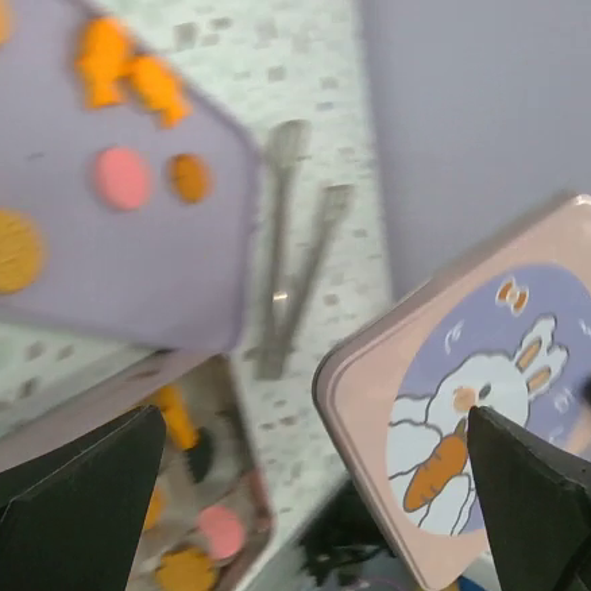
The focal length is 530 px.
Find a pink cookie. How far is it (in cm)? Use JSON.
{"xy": [122, 176], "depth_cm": 37.3}
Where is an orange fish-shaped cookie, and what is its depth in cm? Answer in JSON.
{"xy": [154, 81], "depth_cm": 39.5}
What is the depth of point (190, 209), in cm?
44.4
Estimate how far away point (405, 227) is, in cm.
85.5
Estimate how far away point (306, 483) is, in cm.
61.0
